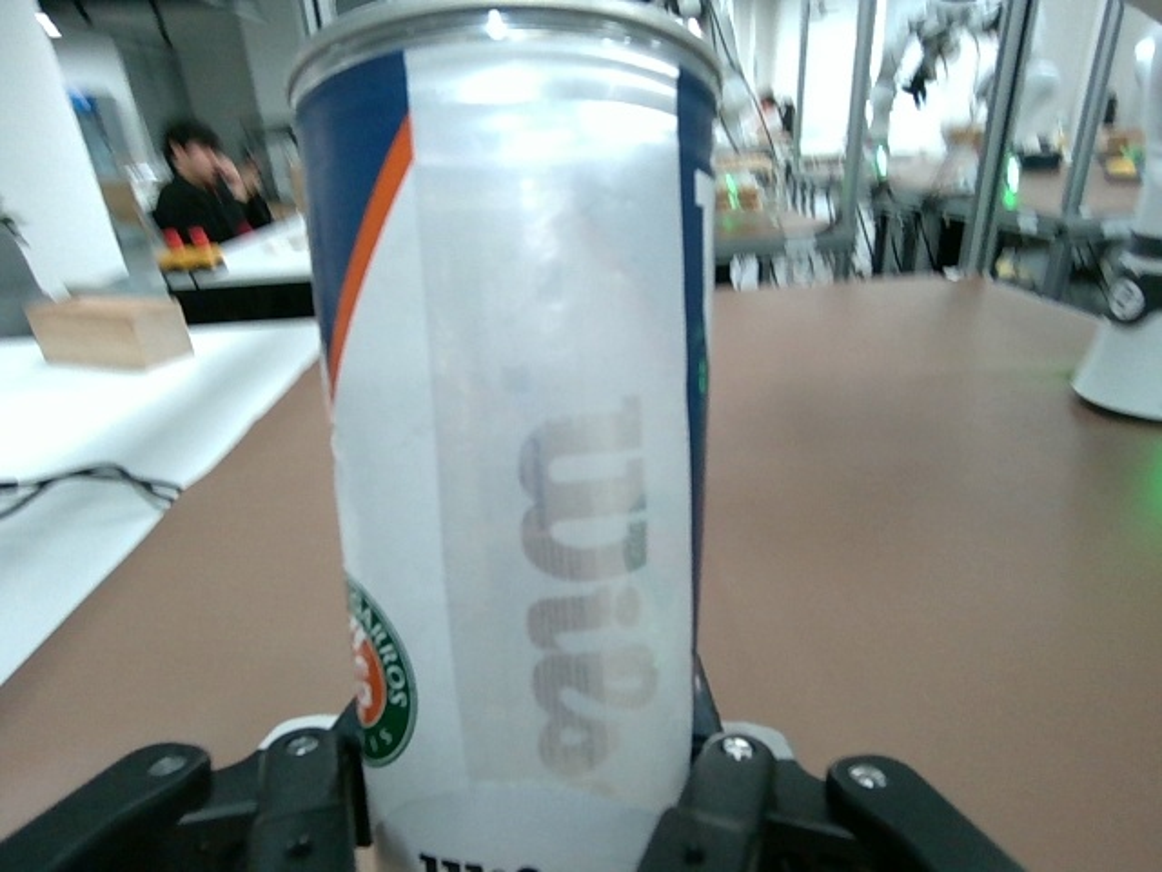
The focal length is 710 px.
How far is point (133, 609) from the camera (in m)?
0.524
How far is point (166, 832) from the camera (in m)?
0.099
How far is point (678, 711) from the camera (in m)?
0.117
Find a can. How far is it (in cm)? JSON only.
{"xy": [518, 418], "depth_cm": 9.8}
